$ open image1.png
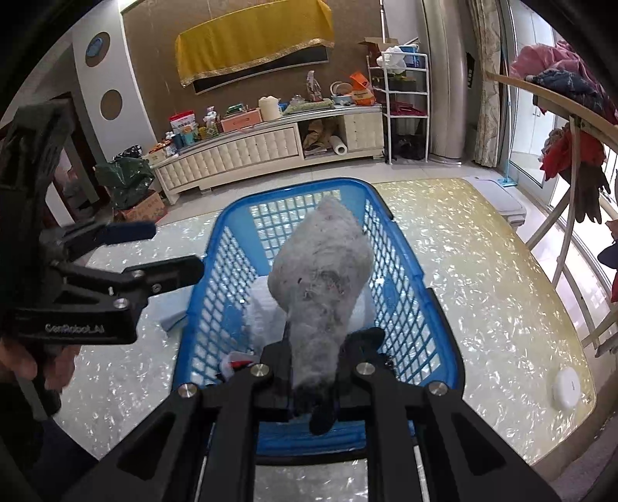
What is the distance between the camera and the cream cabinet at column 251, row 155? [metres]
~1.442m
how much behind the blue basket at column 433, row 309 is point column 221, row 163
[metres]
~1.331m
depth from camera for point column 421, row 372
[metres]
~0.137m
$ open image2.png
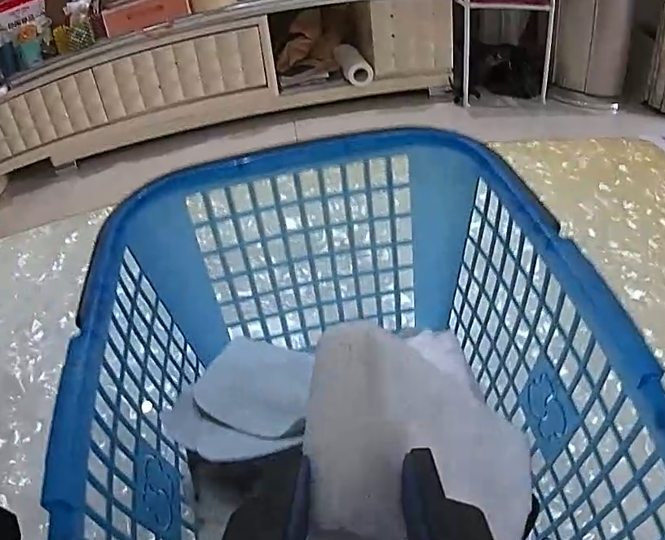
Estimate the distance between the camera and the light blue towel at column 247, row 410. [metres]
~0.165m
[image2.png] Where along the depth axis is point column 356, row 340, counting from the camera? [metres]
~0.127m
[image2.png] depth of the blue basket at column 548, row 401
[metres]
~0.170m
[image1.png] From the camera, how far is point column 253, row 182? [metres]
~1.566m
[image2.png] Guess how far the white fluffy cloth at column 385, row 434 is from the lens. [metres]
~0.121m
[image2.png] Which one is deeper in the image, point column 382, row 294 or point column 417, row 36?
point column 417, row 36
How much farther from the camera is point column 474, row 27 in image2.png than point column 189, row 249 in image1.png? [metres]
1.083m
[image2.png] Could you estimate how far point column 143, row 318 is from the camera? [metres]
~0.199m
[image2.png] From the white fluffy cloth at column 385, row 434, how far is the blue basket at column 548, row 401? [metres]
~0.085m
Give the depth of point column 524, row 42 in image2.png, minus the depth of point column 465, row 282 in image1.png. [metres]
1.316m
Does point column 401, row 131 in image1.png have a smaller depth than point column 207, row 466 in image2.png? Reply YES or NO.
NO
